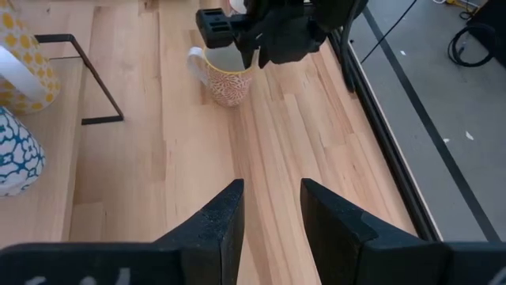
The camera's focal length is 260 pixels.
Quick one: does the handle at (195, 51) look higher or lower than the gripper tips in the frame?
In the frame, the handle at (195, 51) appears higher than the gripper tips.

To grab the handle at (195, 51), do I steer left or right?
The answer is left.

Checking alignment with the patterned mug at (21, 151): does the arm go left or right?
I'd say left.

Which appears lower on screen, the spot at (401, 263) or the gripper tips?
The spot at (401, 263) is lower in the picture.

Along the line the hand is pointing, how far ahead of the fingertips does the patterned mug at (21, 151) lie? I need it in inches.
Around 4.1 in to go.

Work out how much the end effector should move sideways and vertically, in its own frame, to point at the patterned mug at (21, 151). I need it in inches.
It's 8.1 in left and 1.0 in down.

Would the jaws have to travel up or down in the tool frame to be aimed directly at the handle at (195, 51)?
Shift up.

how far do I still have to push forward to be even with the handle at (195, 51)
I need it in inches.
I'd say 13.2 in.

